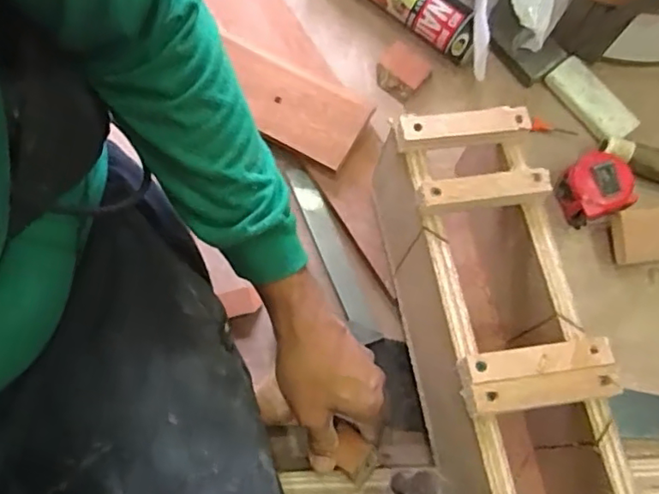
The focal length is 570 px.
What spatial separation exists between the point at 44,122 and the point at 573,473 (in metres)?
0.455

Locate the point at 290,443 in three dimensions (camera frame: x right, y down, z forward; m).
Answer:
(-0.040, 0.191, 0.538)

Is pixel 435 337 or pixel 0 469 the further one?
pixel 435 337

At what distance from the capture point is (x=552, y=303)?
45.8cm

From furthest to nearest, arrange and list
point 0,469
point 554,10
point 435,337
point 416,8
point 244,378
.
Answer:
point 416,8, point 554,10, point 435,337, point 244,378, point 0,469

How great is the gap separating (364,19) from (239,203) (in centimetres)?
37.0

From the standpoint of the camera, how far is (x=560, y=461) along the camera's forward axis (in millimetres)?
471

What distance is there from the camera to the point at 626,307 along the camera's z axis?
24.13 inches

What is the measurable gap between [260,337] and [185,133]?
25.3 centimetres

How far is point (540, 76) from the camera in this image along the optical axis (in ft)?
2.186

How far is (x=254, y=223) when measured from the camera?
40.4 cm

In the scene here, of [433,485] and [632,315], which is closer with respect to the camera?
[433,485]

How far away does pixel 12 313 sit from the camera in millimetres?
345

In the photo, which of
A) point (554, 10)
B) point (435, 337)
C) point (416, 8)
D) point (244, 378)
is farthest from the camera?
point (416, 8)

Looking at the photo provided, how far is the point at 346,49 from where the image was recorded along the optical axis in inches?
26.35

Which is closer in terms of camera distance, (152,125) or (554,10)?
(152,125)

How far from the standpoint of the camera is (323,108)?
608 millimetres

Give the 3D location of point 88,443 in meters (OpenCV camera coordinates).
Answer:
(-0.175, 0.143, 0.385)

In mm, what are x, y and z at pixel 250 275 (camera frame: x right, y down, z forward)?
(-62, 23, 428)

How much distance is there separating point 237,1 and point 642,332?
0.553 m

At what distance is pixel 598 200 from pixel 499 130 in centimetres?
17.7

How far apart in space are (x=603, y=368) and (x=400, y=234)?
0.206 meters

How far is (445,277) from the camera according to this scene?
0.452 meters
